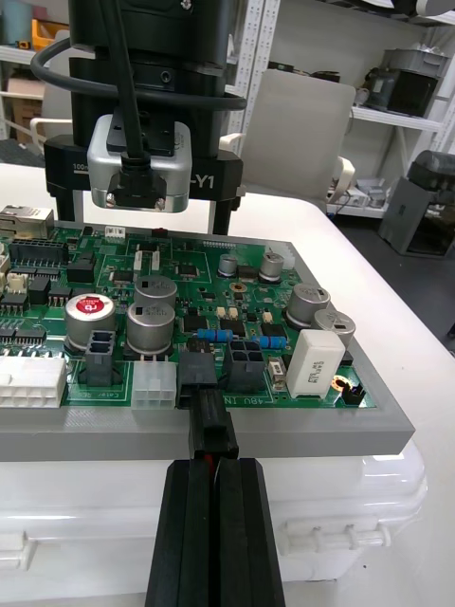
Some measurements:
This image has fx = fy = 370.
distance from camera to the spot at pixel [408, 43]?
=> Approx. 2555 millimetres
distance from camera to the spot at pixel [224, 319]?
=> Approx. 167 millimetres
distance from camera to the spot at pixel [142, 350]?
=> Approx. 139 millimetres
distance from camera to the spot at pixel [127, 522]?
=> Approx. 139 millimetres
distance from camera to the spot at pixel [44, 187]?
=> Approx. 675 millimetres
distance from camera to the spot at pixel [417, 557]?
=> Approx. 242 millimetres
